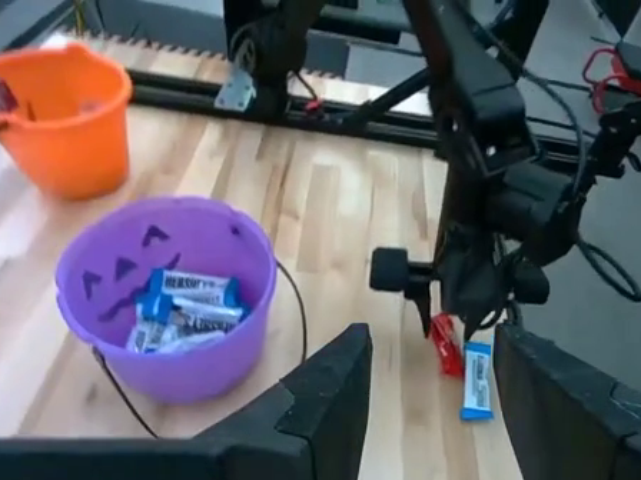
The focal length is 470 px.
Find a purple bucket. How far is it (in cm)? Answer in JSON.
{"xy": [189, 235], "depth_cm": 47.7}
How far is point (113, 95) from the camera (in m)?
0.587
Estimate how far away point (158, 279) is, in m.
0.488
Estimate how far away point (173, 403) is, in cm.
44.5
